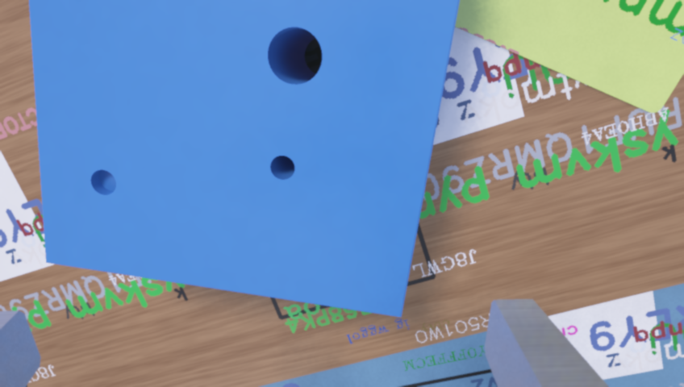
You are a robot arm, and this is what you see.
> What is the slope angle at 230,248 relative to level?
0 degrees.
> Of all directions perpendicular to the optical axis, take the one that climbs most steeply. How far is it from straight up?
73 degrees.
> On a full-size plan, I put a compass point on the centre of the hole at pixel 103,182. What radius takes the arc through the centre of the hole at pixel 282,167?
52 millimetres.
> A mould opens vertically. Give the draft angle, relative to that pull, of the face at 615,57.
90 degrees.
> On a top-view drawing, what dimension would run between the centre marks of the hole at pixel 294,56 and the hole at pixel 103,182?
66 millimetres.
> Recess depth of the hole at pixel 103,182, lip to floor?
4 millimetres.
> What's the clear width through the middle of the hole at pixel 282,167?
7 millimetres.
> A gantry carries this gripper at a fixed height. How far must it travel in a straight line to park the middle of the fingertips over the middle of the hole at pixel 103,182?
60 millimetres.
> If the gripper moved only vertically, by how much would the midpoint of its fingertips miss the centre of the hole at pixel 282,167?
17 millimetres.
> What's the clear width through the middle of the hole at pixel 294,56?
14 millimetres.
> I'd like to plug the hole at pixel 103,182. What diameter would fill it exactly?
7 millimetres.
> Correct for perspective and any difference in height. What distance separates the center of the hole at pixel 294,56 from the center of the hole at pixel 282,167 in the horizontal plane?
30 millimetres.
